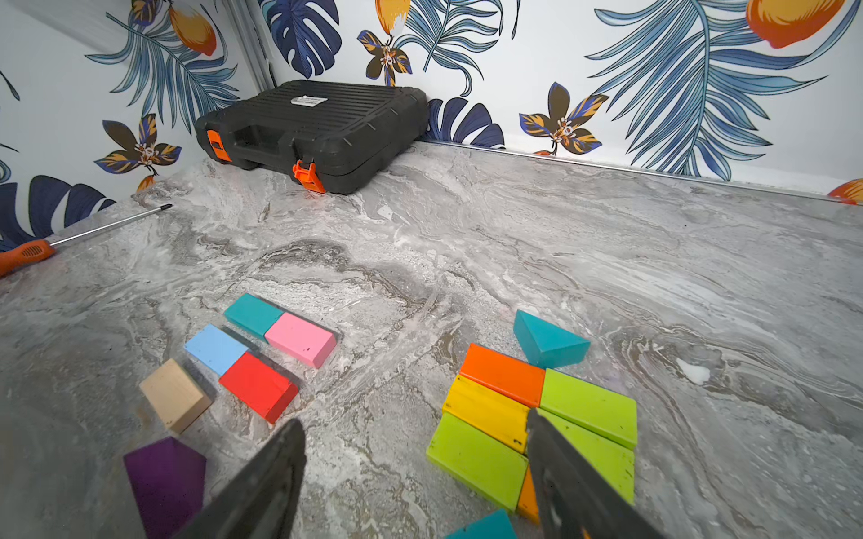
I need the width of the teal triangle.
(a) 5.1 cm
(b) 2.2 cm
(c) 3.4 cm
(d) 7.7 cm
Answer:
(c)
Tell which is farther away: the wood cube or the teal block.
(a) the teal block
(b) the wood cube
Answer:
(a)
